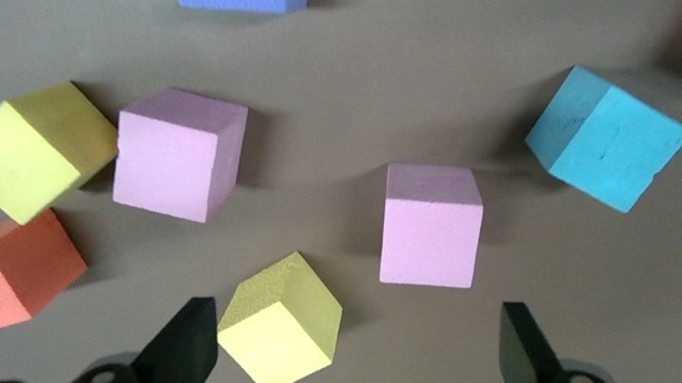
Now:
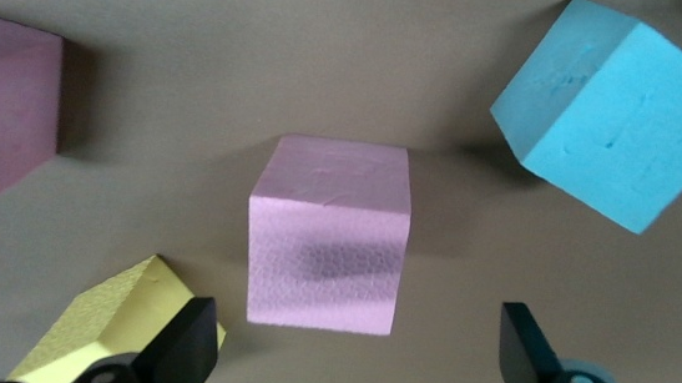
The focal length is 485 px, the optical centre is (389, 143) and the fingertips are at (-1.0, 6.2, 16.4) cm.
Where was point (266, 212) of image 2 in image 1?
[395, 208]
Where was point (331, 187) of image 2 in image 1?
[431, 192]
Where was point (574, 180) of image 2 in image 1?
[582, 180]
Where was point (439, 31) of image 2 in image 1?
[489, 92]
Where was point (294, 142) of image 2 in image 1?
[398, 167]
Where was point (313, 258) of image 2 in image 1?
[423, 237]
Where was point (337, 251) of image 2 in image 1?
[438, 231]
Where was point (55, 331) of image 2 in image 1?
[236, 304]
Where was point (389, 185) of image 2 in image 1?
[465, 190]
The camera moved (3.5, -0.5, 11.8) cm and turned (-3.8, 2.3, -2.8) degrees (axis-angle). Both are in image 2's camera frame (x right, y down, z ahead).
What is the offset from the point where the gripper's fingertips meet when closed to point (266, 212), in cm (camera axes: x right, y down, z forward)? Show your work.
Match in image 1: (395, 208)
Lens distortion: small
Corrected for the turn = (395, 208) rotated by (3.8, -2.3, 2.8) degrees = (373, 175)
Shift in x = 373 - 266 = 107 px
Pixels from centre = 373 - 389 = -16 px
Depth = (focal length × move right - pixels from centre × move ahead) / shift = (485 × 3.5 - (-16) × 11.8) / 107 = (1697.5 - (-188.8)) / 107 = 1886.3 / 107 = 17.6 cm
Right of the camera = (x - centre x) × depth / focal length = (266 - 389) × 17.6 / 485 = -4.5 cm
Down from the camera = (y - centre y) × depth / focal length = (212 - 143) × 17.6 / 485 = 2.5 cm
Offset = (right, down, depth) - fingertips = (-4.5, 2.5, 17.6) - (-1.0, 6.2, 16.4) = (-3.5, -3.7, 1.2) cm
Between the fingers? no
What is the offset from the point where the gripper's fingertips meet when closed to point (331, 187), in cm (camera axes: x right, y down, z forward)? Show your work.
Match in image 1: (431, 192)
Lens distortion: small
Corrected for the turn = (431, 192) rotated by (3.8, -2.3, 2.8) degrees = (410, 161)
Shift in x = 410 - 331 = 79 px
Pixels from centre = 410 - 389 = 21 px
Depth = (focal length × move right - pixels from centre × move ahead) / shift = (485 × 3.5 - 21 × 11.8) / 79 = (1697.5 - 247.8) / 79 = 1449.7 / 79 = 18.4 cm
Right of the camera = (x - centre x) × depth / focal length = (331 - 389) × 18.4 / 485 = -2.2 cm
Down from the camera = (y - centre y) × depth / focal length = (187 - 143) × 18.4 / 485 = 1.7 cm
Offset = (right, down, depth) - fingertips = (-2.2, 1.7, 18.4) - (-1.0, 6.2, 16.4) = (-1.2, -4.5, 2.0) cm
Between the fingers? no
